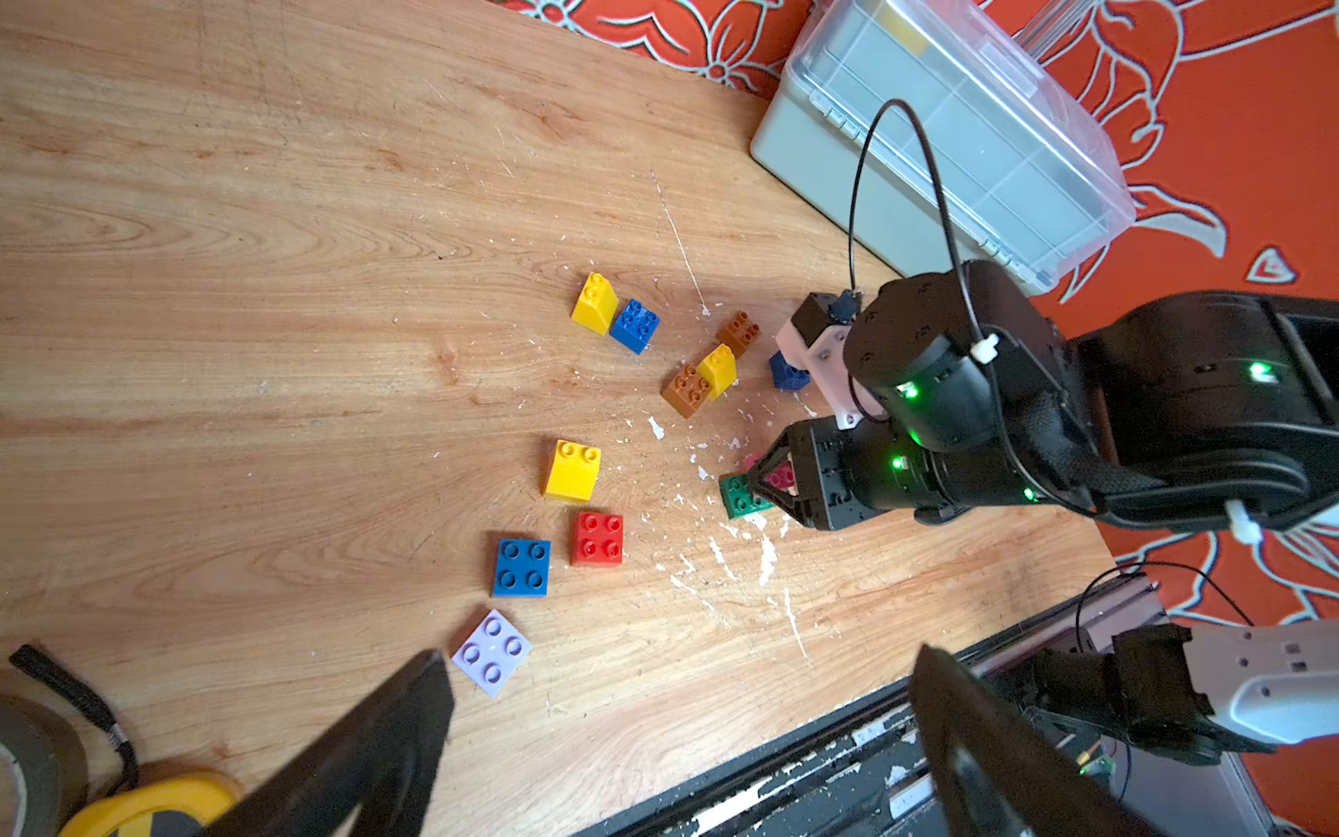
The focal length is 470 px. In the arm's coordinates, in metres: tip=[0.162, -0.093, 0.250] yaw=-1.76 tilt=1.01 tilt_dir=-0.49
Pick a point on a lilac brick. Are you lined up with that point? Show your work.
Lilac brick: pixel (492, 653)
Going straight down, the gripper lands at: (516, 666)
Error right in the image ≈ -0.013 m
Error up in the image ≈ 0.007 m
Image right, in the arm's axes = (cos(yaw), sin(yaw)) = (cos(-1.76), sin(-1.76)) = (-0.188, -0.982)
Image up, in the arm's axes = (-sin(yaw), cos(yaw)) = (0.982, -0.188)
Move = error right × image right + error up × image up = -0.013 × (-0.188, -0.982) + 0.007 × (0.982, -0.188) = (0.009, 0.011) m
New position = tip + move = (0.162, -0.093) + (0.009, 0.011) = (0.171, -0.082) m
Length of the move = √(0.009² + 0.011²) = 0.014 m
Lined up (within 0.02 m)? 0.014 < 0.02, so yes
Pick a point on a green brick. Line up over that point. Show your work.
Green brick: pixel (736, 499)
Going straight down, the gripper lands at: (516, 666)
Error right in the image ≈ 0.163 m
Error up in the image ≈ 0.117 m
Image right, in the arm's axes = (cos(yaw), sin(yaw)) = (cos(-1.76), sin(-1.76)) = (-0.188, -0.982)
Image up, in the arm's axes = (-sin(yaw), cos(yaw)) = (0.982, -0.188)
Move = error right × image right + error up × image up = 0.163 × (-0.188, -0.982) + 0.117 × (0.982, -0.188) = (0.084, -0.182) m
New position = tip + move = (0.162, -0.093) + (0.084, -0.182) = (0.246, -0.275) m
Length of the move = √(0.084² + (-0.182)²) = 0.200 m
Already lined up (within 0.02 m)? 0.200 ≥ 0.02, so no
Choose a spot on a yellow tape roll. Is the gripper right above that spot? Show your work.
Yellow tape roll: pixel (144, 803)
Going straight down, the gripper lands at: (516, 666)
Error right in the image ≈ -0.142 m
Error up in the image ≈ -0.047 m
Image right, in the arm's axes = (cos(yaw), sin(yaw)) = (cos(-1.76), sin(-1.76)) = (-0.188, -0.982)
Image up, in the arm's axes = (-sin(yaw), cos(yaw)) = (0.982, -0.188)
Move = error right × image right + error up × image up = -0.142 × (-0.188, -0.982) + (-0.047) × (0.982, -0.188) = (-0.019, 0.148) m
New position = tip + move = (0.162, -0.093) + (-0.019, 0.148) = (0.143, 0.055) m
Length of the move = √((-0.019)² + 0.148²) = 0.149 m
Lined up (within 0.02 m)? 0.149 ≥ 0.02, so no
